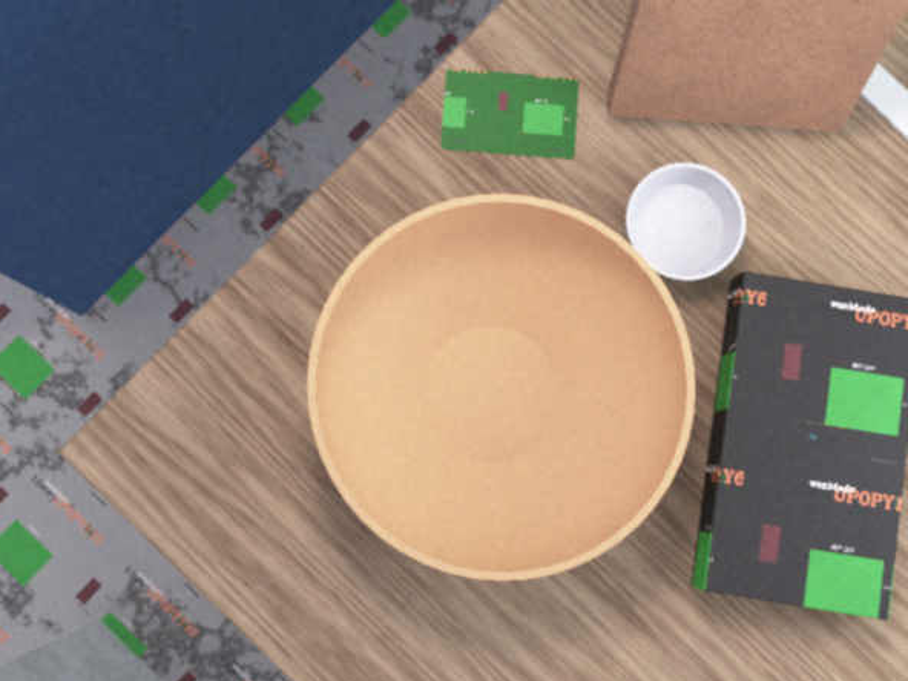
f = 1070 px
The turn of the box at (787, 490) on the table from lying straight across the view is 81 degrees.
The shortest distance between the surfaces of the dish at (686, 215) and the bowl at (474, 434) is 2.7 cm.
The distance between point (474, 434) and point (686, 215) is 19.3 cm.
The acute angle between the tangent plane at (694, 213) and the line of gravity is 90 degrees.
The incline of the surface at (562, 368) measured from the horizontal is 26 degrees.
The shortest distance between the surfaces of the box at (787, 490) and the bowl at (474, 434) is 4.1 cm.
